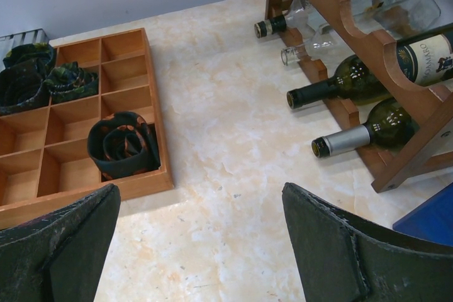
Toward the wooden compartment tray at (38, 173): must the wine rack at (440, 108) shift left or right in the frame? left
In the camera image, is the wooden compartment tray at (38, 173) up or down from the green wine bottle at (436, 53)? down
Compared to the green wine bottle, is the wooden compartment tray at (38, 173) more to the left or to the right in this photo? left
